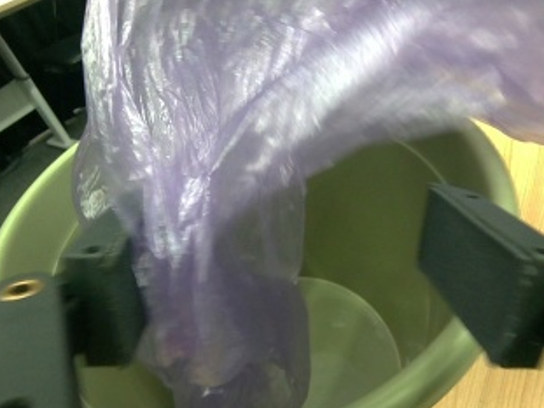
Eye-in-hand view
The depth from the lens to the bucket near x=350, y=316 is 0.319 m.
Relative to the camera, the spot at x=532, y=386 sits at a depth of 0.262 m.
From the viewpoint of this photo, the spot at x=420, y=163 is 0.202 m away.
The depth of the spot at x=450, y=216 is 0.088 m.
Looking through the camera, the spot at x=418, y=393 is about 0.096 m away.
